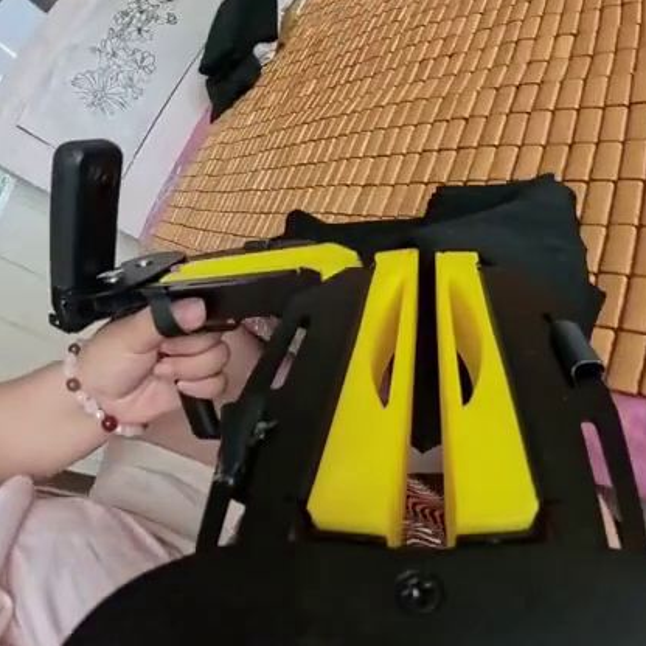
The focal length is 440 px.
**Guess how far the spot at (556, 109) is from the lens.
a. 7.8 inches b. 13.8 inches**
b

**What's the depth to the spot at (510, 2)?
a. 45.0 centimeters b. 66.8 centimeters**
a

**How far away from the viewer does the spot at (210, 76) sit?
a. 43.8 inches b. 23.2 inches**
a

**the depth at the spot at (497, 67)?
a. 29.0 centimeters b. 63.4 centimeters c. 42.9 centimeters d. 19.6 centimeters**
c

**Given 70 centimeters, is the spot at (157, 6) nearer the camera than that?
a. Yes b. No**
b

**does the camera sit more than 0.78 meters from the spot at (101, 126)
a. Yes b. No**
a

